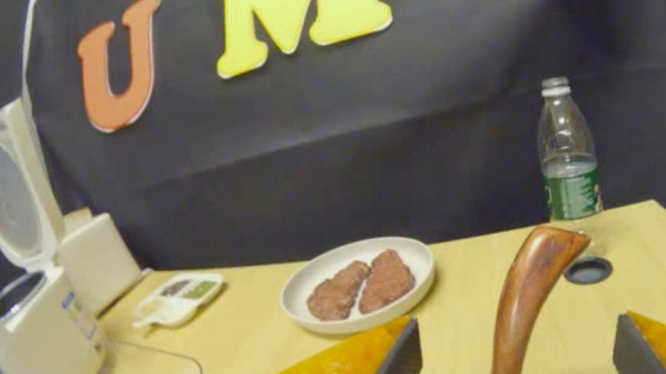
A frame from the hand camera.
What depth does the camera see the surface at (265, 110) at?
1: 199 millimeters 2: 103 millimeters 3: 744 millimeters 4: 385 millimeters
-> 3
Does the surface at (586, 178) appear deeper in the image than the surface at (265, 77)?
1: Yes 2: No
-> 2
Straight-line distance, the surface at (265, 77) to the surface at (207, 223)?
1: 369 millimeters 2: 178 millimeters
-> 1
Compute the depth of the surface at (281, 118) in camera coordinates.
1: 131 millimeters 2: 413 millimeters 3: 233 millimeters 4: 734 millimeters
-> 4
